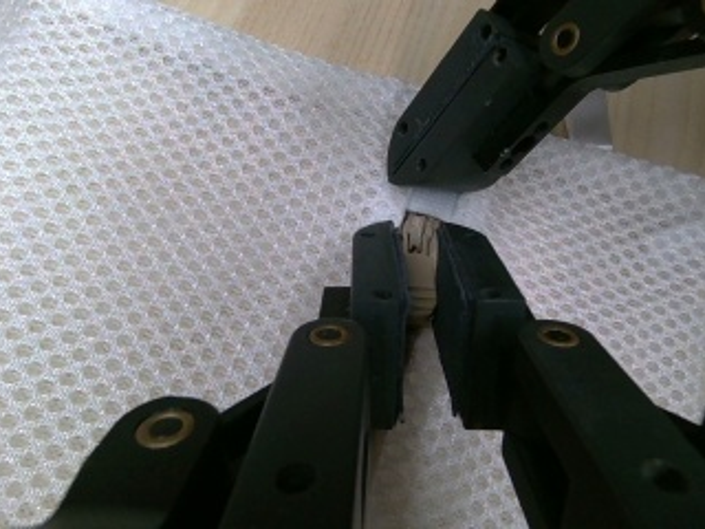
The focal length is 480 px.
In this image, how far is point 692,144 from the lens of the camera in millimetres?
136

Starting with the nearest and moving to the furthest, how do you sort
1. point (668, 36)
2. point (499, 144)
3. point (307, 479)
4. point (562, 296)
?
point (307, 479) < point (668, 36) < point (499, 144) < point (562, 296)

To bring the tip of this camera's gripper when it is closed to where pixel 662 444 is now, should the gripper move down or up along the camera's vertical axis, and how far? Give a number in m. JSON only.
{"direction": "down", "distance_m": 0.017}

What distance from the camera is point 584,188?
0.413ft

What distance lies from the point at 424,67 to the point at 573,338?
0.318ft

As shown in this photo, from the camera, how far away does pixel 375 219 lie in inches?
4.64

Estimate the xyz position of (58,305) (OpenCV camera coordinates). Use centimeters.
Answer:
(-6.4, 0.9, 10.8)

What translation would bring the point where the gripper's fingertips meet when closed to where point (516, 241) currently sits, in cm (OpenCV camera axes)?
(2.5, -0.8, 1.0)

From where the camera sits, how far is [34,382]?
0.103 metres

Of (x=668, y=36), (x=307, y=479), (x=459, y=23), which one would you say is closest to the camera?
(x=307, y=479)

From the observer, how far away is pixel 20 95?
12.1 centimetres

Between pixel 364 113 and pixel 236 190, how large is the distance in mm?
40

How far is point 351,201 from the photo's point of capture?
0.392 feet

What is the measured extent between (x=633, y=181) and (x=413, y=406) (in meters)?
0.085

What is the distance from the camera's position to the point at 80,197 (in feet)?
0.376

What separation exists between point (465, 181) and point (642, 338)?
0.198ft

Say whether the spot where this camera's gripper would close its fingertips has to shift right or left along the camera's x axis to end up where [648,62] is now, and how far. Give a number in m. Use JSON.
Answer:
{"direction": "right", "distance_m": 0.030}

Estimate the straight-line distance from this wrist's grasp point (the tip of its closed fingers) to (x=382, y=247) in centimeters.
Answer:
2.6

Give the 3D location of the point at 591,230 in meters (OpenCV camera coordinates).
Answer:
(0.063, -0.009, 0.122)

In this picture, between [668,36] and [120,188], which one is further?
[120,188]

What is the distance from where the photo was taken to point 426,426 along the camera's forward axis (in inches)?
4.13

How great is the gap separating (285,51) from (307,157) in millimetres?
33

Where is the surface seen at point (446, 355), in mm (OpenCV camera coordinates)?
(17, 17, 87)

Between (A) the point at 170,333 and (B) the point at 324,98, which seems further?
(B) the point at 324,98

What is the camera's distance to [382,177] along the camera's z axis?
122 millimetres

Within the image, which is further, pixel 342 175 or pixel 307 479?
pixel 342 175

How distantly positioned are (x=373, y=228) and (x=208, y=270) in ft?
0.137
